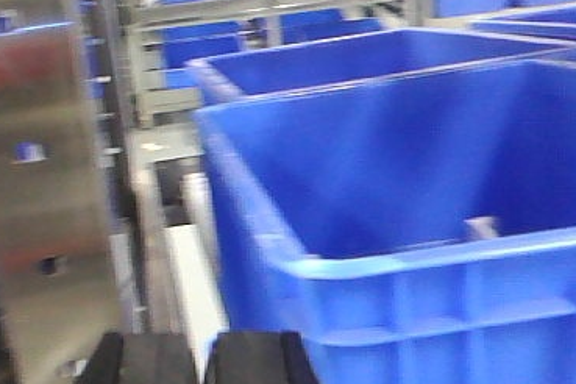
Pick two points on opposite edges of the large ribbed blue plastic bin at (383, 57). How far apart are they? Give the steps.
Real size ≈ 37.9 cm
Edge pixels: (195, 78), (542, 40)
Apparent size = √((542 - 195)² + (78 - 40)²) = 349 px
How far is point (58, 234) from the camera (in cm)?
30.4
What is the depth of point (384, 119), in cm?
68.5
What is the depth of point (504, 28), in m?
1.081
